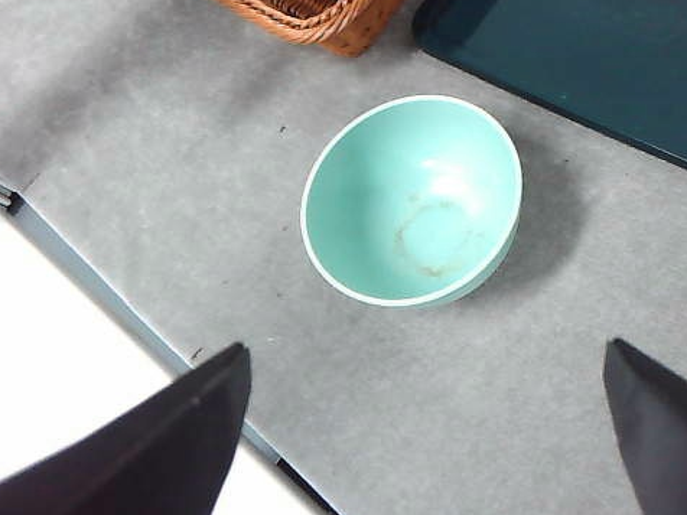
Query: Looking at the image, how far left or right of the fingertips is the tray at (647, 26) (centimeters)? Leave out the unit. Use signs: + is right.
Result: 13.3
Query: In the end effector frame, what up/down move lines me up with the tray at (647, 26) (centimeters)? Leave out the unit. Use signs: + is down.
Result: -3.0
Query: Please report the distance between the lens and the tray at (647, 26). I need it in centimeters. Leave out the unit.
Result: 39.6
